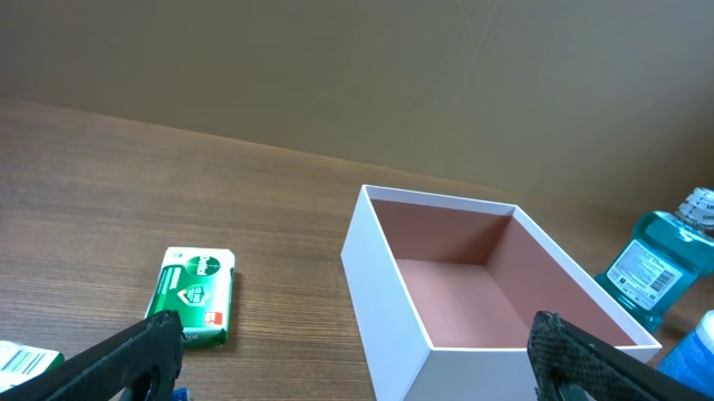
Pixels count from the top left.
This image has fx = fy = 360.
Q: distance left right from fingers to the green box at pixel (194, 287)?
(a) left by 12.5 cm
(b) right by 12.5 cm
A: (a)
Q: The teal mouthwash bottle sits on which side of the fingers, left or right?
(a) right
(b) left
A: (a)
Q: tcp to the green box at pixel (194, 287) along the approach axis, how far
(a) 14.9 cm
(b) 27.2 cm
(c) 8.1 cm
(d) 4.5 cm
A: (a)
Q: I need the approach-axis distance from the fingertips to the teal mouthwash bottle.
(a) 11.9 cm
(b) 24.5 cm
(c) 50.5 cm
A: (b)
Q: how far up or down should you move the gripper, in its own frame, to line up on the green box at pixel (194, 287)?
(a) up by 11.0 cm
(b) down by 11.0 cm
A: (b)
